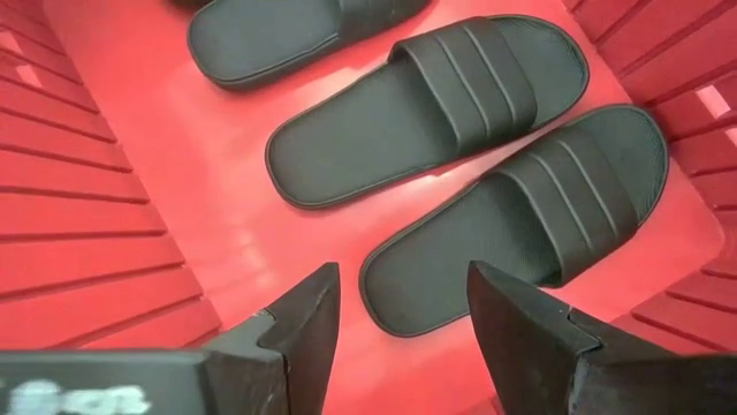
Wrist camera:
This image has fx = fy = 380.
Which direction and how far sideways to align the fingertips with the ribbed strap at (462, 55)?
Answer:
53 millimetres right
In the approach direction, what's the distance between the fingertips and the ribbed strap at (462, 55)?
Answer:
roughly 186 millimetres
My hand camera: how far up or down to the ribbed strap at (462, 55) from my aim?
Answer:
65 millimetres up
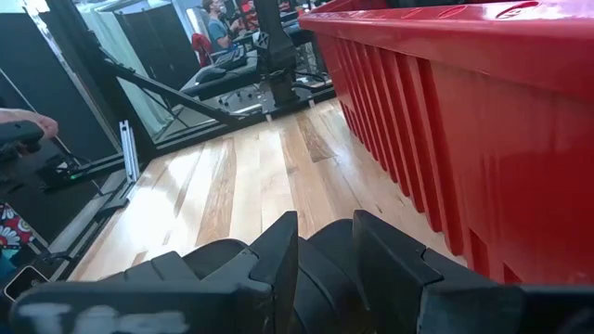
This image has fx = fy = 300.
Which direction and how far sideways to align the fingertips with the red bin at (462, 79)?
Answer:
66 millimetres right
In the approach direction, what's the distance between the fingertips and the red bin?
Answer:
roughly 50 millimetres
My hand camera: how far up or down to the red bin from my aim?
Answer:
46 millimetres up
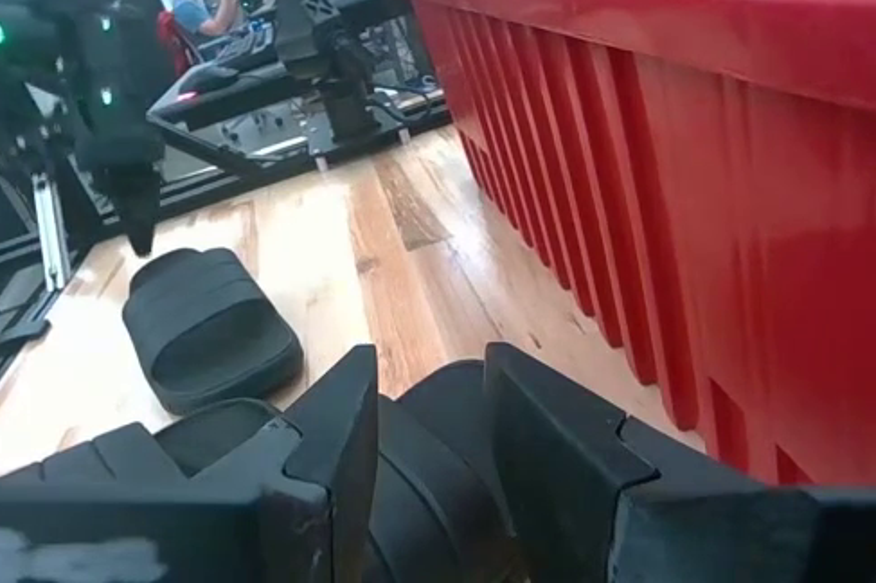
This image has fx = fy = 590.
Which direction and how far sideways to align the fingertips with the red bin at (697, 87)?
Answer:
65 millimetres right
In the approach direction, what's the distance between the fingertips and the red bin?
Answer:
roughly 48 millimetres
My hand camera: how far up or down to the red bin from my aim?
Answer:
46 millimetres up
